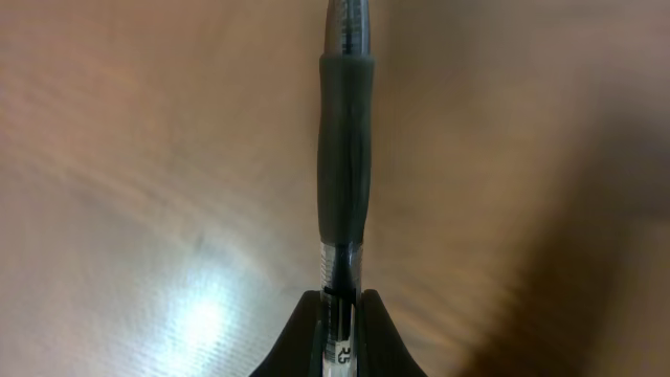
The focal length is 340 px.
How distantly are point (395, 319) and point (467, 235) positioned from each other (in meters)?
0.075

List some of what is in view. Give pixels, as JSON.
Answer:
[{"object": "pen", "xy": [345, 157]}]

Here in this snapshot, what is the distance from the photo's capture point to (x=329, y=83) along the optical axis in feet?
0.696

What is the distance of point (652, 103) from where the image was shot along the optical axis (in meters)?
0.243

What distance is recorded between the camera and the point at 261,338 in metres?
0.216

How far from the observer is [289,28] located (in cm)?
20.9

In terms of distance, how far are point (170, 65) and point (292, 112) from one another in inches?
3.04

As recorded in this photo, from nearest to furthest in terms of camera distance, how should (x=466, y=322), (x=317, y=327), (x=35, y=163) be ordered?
1. (x=317, y=327)
2. (x=35, y=163)
3. (x=466, y=322)

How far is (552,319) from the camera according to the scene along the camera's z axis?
0.241m

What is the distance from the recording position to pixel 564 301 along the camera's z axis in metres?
0.242

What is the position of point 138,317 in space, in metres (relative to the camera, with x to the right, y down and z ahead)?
(-0.122, 0.079, 0.207)

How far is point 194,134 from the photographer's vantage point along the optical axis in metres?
0.205

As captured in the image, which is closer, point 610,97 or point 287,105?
point 287,105

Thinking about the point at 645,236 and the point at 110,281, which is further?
the point at 645,236

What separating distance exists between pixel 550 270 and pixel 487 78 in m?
0.142

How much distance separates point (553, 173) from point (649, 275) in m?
0.111

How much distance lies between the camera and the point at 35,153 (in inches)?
7.68

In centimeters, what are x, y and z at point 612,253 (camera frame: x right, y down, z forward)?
(20.1, 4.7, 24.5)
